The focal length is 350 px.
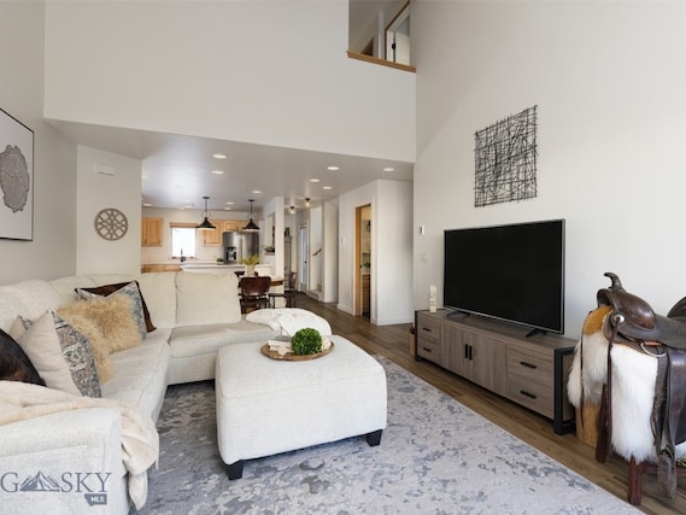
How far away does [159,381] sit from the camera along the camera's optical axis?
227cm

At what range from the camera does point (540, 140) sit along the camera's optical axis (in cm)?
291

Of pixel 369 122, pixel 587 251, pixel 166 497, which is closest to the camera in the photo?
pixel 166 497

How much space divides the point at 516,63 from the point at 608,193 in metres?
1.50

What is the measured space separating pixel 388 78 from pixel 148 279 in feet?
12.2

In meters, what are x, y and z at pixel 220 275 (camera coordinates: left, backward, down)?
(1.35, -3.89, 0.20)

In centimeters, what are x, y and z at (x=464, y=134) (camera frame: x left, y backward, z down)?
(-131, -374, -132)

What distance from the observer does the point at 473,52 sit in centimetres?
365

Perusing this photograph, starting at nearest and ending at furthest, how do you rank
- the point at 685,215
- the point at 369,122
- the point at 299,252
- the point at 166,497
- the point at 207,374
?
the point at 166,497 < the point at 685,215 < the point at 207,374 < the point at 369,122 < the point at 299,252

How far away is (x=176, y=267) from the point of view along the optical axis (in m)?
9.28

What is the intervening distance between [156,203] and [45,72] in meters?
5.89

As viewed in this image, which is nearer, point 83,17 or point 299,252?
point 83,17

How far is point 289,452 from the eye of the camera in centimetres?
210

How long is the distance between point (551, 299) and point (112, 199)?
4.78m

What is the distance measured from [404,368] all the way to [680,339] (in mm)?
2289

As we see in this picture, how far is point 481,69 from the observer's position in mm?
3525

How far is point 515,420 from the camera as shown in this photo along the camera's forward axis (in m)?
2.46

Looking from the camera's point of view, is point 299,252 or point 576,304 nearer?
point 576,304

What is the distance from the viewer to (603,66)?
95.9 inches

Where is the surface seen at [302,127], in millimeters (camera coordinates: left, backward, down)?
(465, -4043, -1498)

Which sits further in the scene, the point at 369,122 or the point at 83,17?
the point at 369,122

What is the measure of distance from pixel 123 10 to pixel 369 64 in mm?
2629

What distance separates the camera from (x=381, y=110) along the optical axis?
448cm
